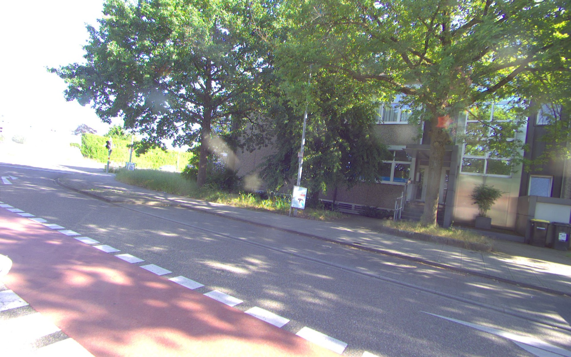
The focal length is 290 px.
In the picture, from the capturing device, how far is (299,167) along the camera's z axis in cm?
1239

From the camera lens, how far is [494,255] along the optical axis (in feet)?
28.4

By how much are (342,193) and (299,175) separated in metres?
7.24

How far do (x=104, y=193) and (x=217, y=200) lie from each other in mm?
4827

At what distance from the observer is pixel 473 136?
14.1 meters

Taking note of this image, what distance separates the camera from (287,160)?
1487 centimetres

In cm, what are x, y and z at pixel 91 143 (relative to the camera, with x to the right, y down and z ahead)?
(-4045, -847, 6069)

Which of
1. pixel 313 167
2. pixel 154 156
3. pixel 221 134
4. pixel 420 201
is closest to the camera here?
pixel 313 167

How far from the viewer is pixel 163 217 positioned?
9.48m

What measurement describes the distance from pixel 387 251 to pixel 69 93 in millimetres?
14764

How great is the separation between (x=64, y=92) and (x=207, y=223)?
10061 mm

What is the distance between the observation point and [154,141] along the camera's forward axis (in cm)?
1907

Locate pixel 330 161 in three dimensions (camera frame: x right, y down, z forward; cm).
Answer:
(206, -112, 1381)

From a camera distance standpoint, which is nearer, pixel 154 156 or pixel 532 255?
pixel 532 255

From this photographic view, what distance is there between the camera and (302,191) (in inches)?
484

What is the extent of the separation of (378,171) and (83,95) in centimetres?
1520

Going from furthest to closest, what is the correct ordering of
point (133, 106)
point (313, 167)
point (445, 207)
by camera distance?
point (133, 106), point (445, 207), point (313, 167)

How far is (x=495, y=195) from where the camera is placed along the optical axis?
13931 mm

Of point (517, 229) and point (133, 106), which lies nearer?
point (517, 229)

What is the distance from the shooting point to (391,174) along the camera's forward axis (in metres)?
19.0

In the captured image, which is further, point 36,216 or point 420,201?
point 420,201

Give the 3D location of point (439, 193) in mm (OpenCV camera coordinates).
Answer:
(5411, 234, 10409)

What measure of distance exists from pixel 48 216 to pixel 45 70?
8636 mm
